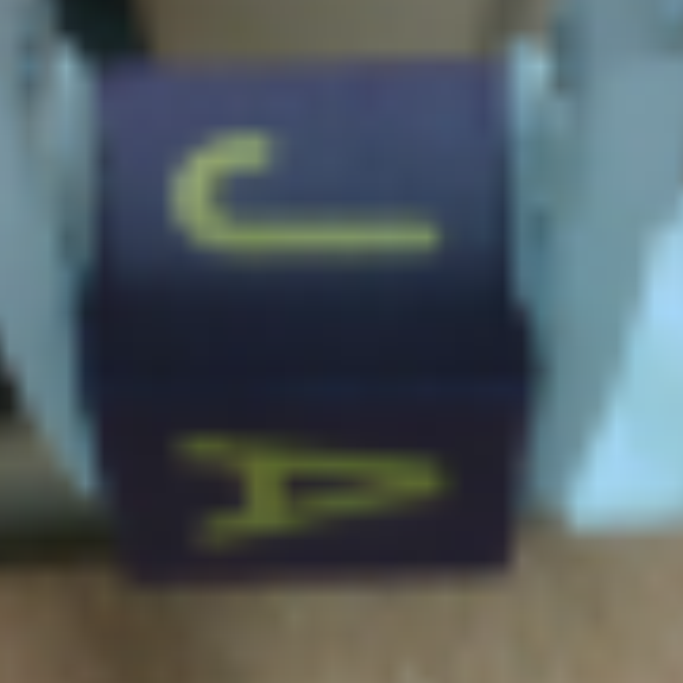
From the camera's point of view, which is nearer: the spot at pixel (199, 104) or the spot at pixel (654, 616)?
I'd say the spot at pixel (199, 104).
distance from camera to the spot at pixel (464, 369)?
170 millimeters, roughly.
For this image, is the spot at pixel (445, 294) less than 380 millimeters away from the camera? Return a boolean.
True
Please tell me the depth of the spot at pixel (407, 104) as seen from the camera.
Around 176 millimeters.
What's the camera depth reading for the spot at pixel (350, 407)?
172 millimeters.
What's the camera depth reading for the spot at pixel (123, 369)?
Maybe 169 millimeters.
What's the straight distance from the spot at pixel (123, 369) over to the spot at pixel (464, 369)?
Best guess: 29 millimeters.
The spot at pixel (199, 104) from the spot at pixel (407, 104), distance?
That's roughly 18 millimeters.
